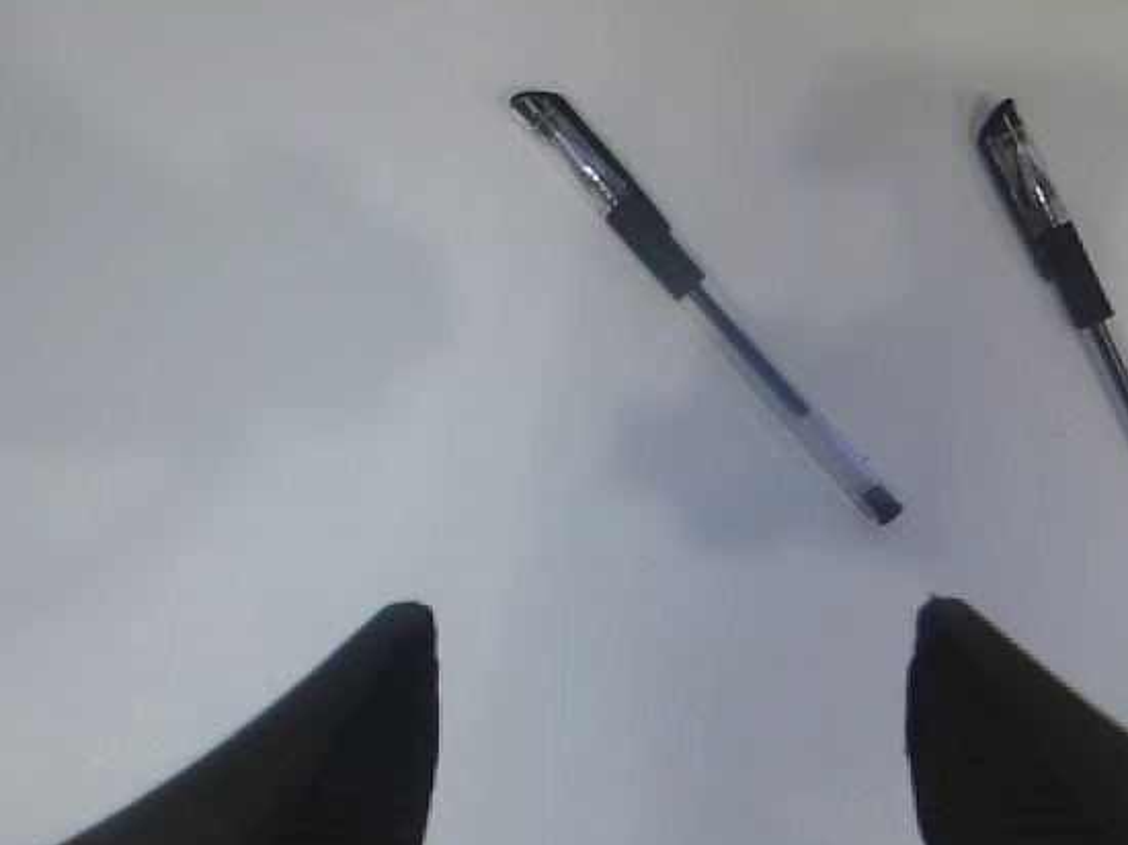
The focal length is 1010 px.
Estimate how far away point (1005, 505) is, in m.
0.288
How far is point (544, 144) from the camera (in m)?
0.272
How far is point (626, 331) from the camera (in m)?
0.273
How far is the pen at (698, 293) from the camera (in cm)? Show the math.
Real size ≈ 15.3 cm
Opposite edges: (527, 90), (889, 520)
Apparent size = √((889 - 527)² + (520 - 90)²) = 562 px
Depth = focal length × real size / apparent size = 1010 × 15.3 / 562 = 27.5 cm
